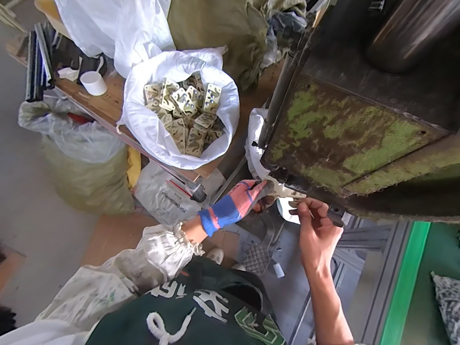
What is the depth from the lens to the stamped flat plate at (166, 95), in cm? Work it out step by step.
Edges: (171, 80), (166, 109)
Real size across the line of sight: about 8.4 cm
Apparent size = sqrt((171 - 166)^2 + (109 - 80)^2) = 29 px
Focal length: about 200 px
Depth = focal length * real size / apparent size = 200 * 8.4 / 29 = 57.9 cm
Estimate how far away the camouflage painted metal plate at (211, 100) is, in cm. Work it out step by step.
Edges: (214, 84), (208, 113)
Real size across the line of sight: about 8.5 cm
Apparent size = sqrt((214 - 208)^2 + (113 - 84)^2) = 30 px
Depth = focal length * real size / apparent size = 200 * 8.5 / 30 = 56.7 cm
